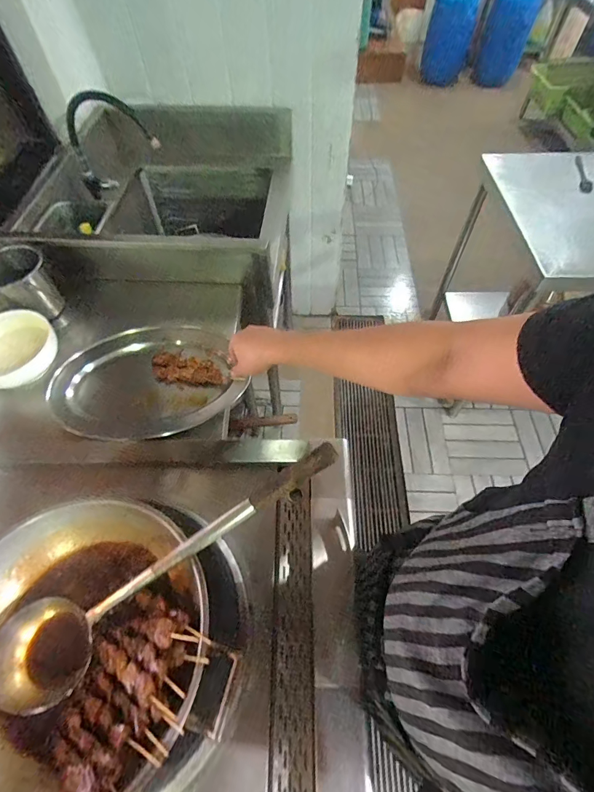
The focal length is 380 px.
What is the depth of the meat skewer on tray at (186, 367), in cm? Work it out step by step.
Opposite edges: (152, 366), (228, 375)
Physical size ≈ 15.5 cm
Size in the image = √((228 - 152)² + (375 - 366)²) = 77 px
Depth = focal length × physical size / size in the image = 380 × 15.5 / 77 = 76.5 cm
